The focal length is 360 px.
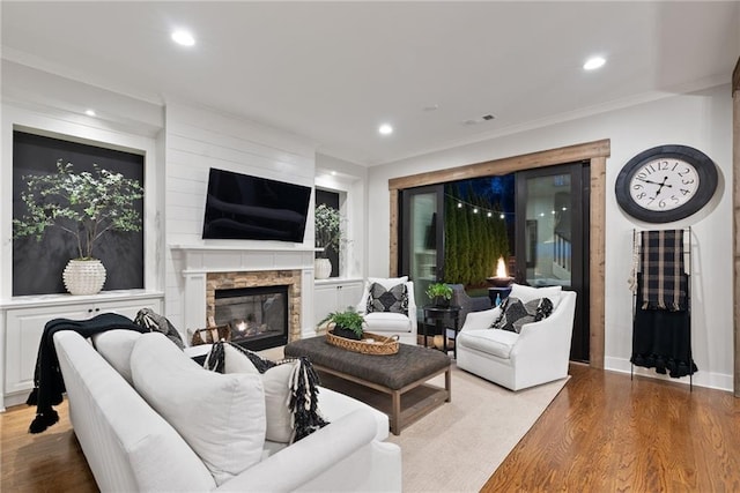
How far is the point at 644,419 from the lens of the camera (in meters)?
2.69

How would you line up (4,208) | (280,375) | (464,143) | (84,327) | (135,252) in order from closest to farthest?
(280,375) → (84,327) → (4,208) → (135,252) → (464,143)

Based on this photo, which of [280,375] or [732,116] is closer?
[280,375]

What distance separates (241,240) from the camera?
438 centimetres

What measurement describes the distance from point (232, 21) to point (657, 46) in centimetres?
319

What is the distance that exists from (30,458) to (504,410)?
3199mm

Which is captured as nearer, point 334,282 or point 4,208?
point 4,208

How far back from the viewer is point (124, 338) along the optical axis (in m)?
1.85

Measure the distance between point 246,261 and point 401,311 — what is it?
2058 millimetres

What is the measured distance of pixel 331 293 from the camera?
556 cm

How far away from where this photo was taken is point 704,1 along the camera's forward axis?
7.65 ft

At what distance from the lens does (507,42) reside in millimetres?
2756

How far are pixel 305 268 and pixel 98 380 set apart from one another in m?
3.62

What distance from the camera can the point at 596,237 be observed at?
155 inches

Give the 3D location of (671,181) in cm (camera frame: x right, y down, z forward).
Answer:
(292, -63, 353)

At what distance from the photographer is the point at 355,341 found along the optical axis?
3045 millimetres

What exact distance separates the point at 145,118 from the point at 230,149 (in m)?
0.88

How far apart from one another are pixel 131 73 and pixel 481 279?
6.38 metres

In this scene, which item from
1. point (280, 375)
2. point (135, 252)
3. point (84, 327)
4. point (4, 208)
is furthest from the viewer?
point (135, 252)

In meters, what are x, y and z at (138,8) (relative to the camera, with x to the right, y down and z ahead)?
(-1.52, -1.56, 2.39)

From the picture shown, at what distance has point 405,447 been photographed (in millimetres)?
2305

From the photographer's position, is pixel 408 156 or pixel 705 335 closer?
pixel 705 335

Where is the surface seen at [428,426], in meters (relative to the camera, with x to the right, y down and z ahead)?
(0.41, 1.27, 2.57)
